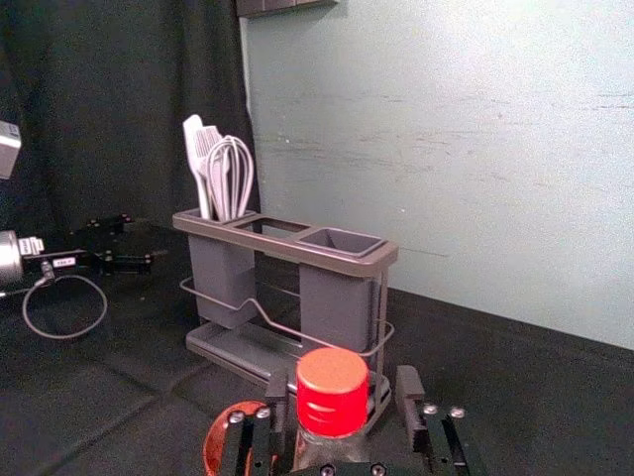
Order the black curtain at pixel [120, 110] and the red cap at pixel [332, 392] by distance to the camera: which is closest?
red cap
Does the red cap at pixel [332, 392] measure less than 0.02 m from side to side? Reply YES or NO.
NO
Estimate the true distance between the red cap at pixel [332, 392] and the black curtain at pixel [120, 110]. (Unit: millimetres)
894
